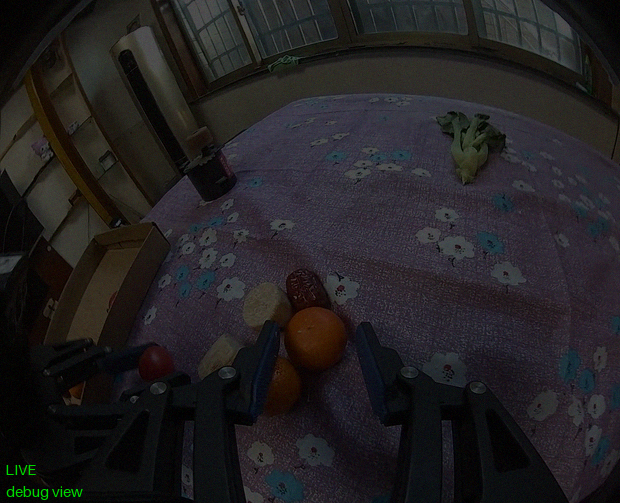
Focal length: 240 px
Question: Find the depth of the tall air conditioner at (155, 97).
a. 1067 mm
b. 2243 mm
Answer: a

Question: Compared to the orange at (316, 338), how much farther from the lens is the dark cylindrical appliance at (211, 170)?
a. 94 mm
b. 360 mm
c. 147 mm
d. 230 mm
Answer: c

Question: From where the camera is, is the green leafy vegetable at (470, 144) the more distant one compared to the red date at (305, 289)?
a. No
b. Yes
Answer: b

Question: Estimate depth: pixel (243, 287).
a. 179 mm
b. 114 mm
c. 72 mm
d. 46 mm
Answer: a

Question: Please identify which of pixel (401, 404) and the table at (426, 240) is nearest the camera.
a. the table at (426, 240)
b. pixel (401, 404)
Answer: b

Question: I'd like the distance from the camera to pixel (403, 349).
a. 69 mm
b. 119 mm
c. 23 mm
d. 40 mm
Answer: b

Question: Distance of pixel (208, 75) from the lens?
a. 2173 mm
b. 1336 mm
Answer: b

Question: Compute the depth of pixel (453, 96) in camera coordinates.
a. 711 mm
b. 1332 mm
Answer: a

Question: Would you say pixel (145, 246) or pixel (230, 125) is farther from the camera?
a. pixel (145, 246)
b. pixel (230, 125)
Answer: b

